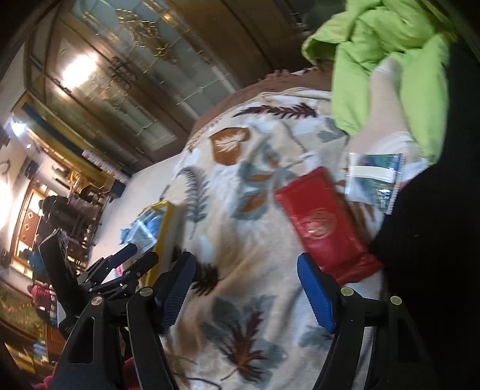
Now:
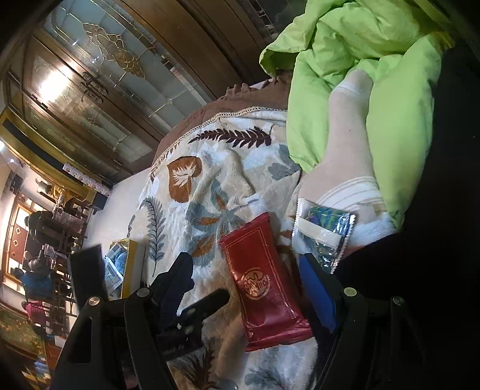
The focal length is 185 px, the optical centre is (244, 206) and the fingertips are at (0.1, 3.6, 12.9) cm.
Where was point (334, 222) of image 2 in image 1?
[388, 161]
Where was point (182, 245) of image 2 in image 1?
[232, 201]
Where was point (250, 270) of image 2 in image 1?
[314, 211]
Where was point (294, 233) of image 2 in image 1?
[347, 181]
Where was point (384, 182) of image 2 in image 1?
[420, 132]
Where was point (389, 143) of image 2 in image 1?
[420, 105]
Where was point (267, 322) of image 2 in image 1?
[333, 260]
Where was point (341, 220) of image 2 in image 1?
[394, 158]
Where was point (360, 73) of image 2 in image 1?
[392, 60]
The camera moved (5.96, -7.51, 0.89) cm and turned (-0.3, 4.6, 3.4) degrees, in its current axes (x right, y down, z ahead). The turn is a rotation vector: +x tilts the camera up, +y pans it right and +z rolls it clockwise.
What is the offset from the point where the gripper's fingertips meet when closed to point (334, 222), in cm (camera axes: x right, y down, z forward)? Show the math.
Same point in image 1: (388, 161)
Lens distortion: too large to triangulate
Depth by eye: about 16.0 cm
Right of the camera: about 8.4 cm
Down from the camera: about 1.5 cm
Offset = (right, down, depth) - fingertips = (8.4, 1.5, 16.0) - (0.1, 3.6, 12.9) = (8.3, -2.1, 3.1) cm
Between the fingers? no
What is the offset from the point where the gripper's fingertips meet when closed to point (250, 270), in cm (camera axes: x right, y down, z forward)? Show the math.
Same point in image 1: (314, 211)
Lens distortion: small
Corrected for the turn = (314, 211) rotated by (0.3, -4.6, -3.4) degrees = (298, 206)
Shift in y = 206 - 270 = -64 px
Pixels from centre = 206 - 206 = 0 px
Depth = (focal length * move down - pixels from centre * move ahead) / shift = (185 * (-7.51) - 0 * 0.89) / (-64) = (-1389.35 - 0) / (-64) = -1389.35 / (-64) = 21.7 cm
Right of the camera: about 0.6 cm
Down from the camera: about 7.9 cm
Offset = (right, down, depth) - fingertips = (0.6, 7.9, 21.7) - (0.1, 3.6, 12.9) = (0.5, 4.3, 8.8) cm
Between the fingers? no
